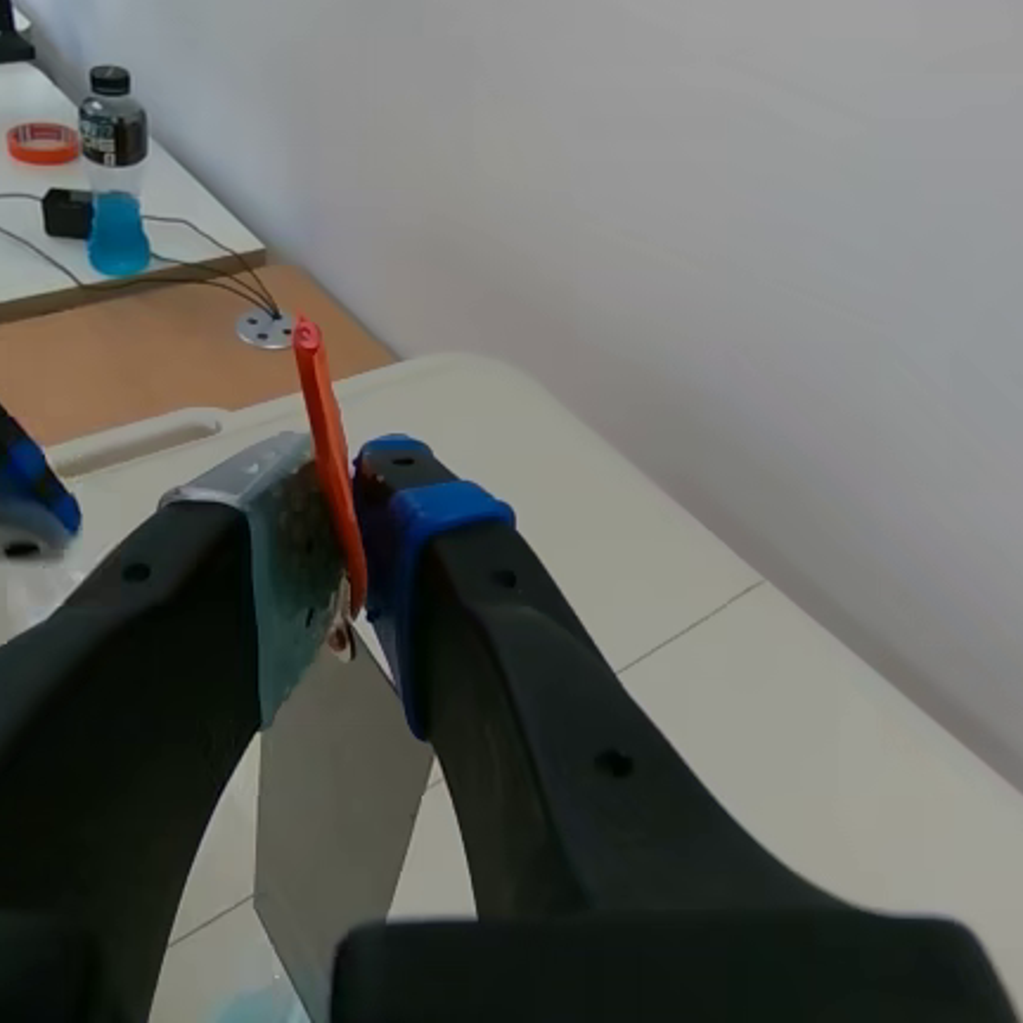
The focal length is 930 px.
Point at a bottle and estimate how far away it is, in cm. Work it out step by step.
Pixel: (117, 133)
Opposite edges: (108, 66), (124, 274)
Size in the image = sqrt((124 - 108)^2 + (274 - 66)^2) = 209 px
Real size ≈ 22.5 cm
Depth = focal length * real size / size in the image = 930 * 22.5 / 209 = 100.1 cm
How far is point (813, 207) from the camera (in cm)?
61.5
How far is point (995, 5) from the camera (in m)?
0.501
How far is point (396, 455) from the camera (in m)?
0.122
